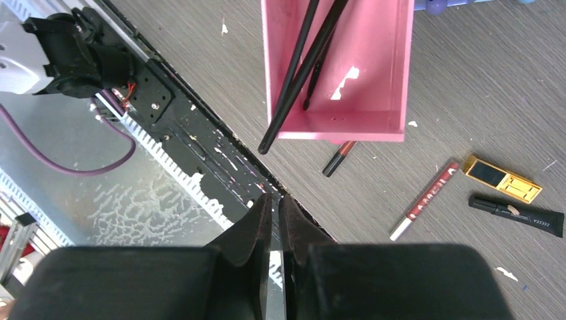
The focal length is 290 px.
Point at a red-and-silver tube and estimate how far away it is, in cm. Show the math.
Location: (442, 177)
Opposite edges: (390, 239), (456, 162)
Apparent span = √((456 - 390)² + (239 - 162)²) = 101 px
Physical span ≈ 13.3 cm
Distance = focal length × physical span / apparent span = 290 × 13.3 / 101 = 38.2 cm
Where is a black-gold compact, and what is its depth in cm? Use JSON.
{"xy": [508, 183], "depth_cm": 32.5}
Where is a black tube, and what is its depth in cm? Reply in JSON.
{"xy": [543, 219], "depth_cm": 32.9}
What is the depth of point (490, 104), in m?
0.325
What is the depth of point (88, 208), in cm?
58.9
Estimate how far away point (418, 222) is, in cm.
39.1
